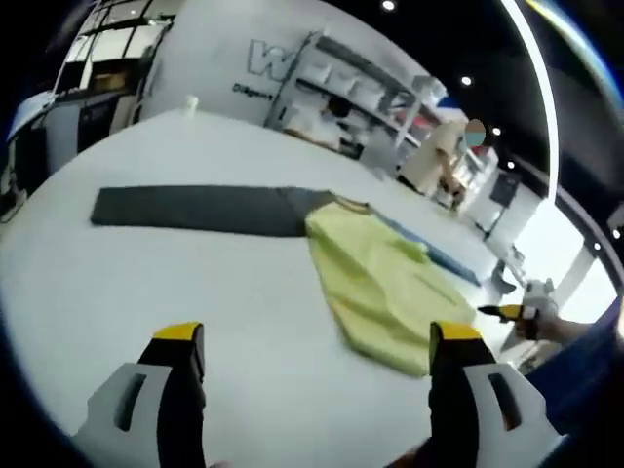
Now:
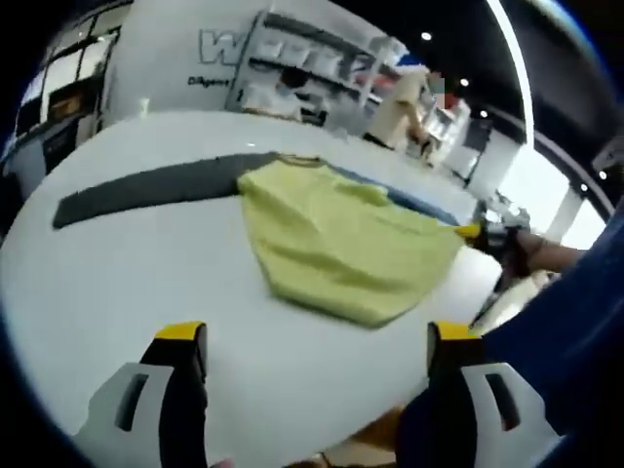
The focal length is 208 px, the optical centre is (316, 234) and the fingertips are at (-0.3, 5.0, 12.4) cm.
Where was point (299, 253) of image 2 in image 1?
[365, 309]
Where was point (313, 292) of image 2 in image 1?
[378, 347]
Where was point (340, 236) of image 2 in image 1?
[394, 294]
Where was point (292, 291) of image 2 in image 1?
[364, 345]
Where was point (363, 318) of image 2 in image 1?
[412, 369]
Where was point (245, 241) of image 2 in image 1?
[317, 291]
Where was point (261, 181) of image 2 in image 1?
[327, 227]
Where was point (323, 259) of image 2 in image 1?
[385, 318]
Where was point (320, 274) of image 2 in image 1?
[383, 331]
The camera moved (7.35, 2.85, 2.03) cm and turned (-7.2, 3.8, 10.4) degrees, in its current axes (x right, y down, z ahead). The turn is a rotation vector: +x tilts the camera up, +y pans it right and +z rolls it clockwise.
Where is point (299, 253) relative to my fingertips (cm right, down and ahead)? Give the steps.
Match in image 1: (365, 309)
Lens distortion: too large to triangulate
Estimated depth ≈ 21.4 cm
Right of the camera = (x - centre x) · depth / focal length = (299 - 316) · 21.4 / 208 = -1.7 cm
Down from the camera = (y - centre y) · depth / focal length = (253 - 234) · 21.4 / 208 = 2.0 cm
From the fingertips = (right, down, depth) - fingertips = (-1.7, 2.0, 21.4) - (-0.3, 5.0, 12.4) = (-1.4, -3.0, 9.0) cm
Between the fingers? no
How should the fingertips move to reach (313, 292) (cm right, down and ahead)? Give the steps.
Match in image 1: (378, 347)
Lens distortion: too large to triangulate
Estimated depth ≈ 18.3 cm
Right of the camera ≈ -0.3 cm
Down from the camera ≈ 5.3 cm
From the fingertips = (right, down, depth) - fingertips = (-0.3, 5.3, 18.3) - (-0.3, 5.0, 12.4) = (0.0, 0.3, 5.9) cm
Between the fingers? no
